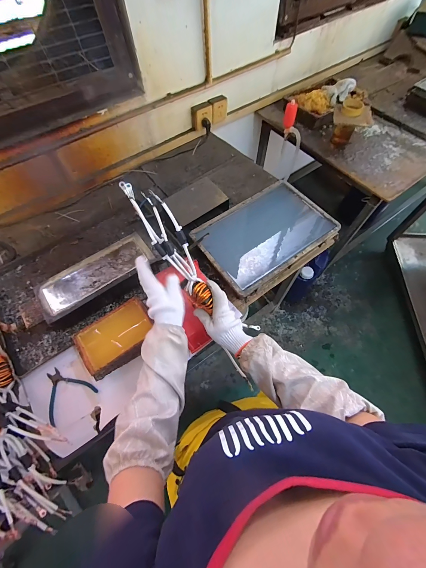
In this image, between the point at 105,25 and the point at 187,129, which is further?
the point at 187,129

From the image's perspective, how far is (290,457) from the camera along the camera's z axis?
247 millimetres

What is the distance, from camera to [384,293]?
1511 millimetres

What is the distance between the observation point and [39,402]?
0.637 metres

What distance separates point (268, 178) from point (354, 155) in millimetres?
444

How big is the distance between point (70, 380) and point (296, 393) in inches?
23.40

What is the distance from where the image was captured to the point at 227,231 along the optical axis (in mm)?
823

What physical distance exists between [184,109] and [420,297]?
162.6cm

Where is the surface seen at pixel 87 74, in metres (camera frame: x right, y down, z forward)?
(-0.412, -0.688, 0.778)

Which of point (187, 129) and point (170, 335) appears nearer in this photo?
point (170, 335)

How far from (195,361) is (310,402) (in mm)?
962

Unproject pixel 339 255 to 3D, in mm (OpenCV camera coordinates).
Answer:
(903, -201, 1710)

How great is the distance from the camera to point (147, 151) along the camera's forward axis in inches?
41.58

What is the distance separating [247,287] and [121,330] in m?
0.385

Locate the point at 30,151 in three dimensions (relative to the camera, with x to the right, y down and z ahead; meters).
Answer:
(-0.625, -0.455, 0.810)

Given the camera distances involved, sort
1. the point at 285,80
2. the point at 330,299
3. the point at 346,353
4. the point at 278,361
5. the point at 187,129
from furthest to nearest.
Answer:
the point at 330,299
the point at 346,353
the point at 285,80
the point at 187,129
the point at 278,361

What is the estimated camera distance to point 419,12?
1.368 meters

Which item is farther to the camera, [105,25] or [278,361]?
[105,25]

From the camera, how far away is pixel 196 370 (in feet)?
4.549

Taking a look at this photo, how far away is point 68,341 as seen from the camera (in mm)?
704

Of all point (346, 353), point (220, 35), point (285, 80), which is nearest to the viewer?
point (220, 35)

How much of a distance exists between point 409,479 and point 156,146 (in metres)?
1.245

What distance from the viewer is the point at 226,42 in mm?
930
